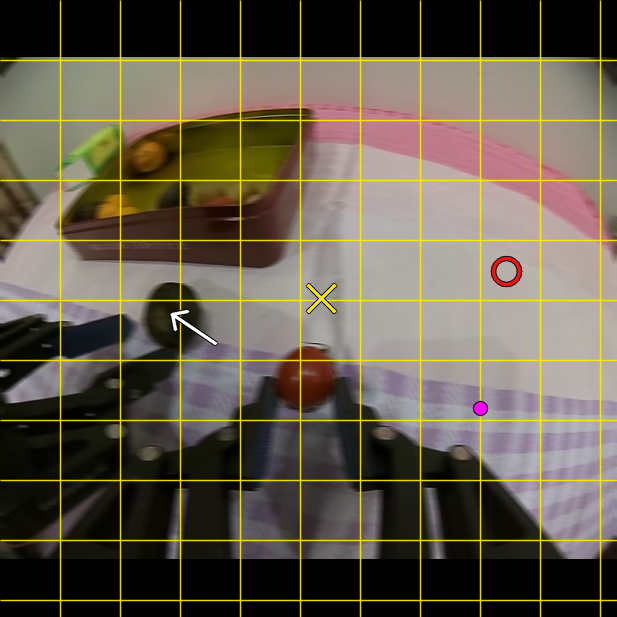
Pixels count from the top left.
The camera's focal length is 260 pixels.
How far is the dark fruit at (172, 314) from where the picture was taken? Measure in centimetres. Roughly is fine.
about 12 centimeters
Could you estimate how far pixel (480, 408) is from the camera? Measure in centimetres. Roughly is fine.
about 12 centimeters
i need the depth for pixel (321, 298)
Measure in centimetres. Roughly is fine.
about 16 centimeters
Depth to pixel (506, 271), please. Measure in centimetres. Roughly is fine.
about 16 centimeters
